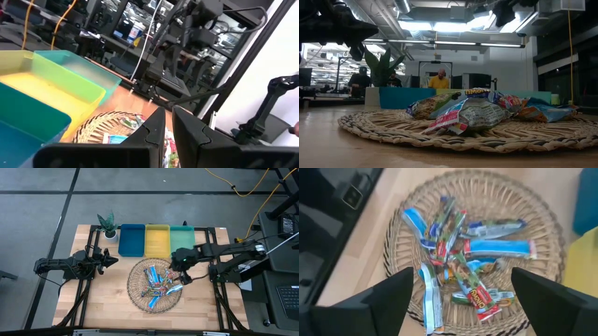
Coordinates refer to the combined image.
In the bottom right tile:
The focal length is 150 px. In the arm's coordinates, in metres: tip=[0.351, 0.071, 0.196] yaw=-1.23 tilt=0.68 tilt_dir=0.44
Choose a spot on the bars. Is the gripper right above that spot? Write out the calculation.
Bars: pixel (472, 263)
Going straight down, the gripper lands at: (462, 291)
Offset right in the image ≈ 0.020 m
Offset up in the image ≈ 0.051 m
Image right, in the arm's axes = (cos(yaw), sin(yaw)) = (cos(-1.23), sin(-1.23)) = (0.334, -0.942)
Image up, in the arm's axes = (-sin(yaw), cos(yaw)) = (0.942, 0.334)
Move = offset right * image right + offset up * image up = 0.020 * (0.334, -0.942) + 0.051 * (0.942, 0.334) = (0.055, -0.002) m
Goal = tip + move = (0.351, 0.071) + (0.055, -0.002) = (0.406, 0.069) m
Distance to move = sqrt(0.055^2 + (-0.002)^2) = 0.055 m
Lined up (within 0.02 m)? 0.055 >= 0.02, so no
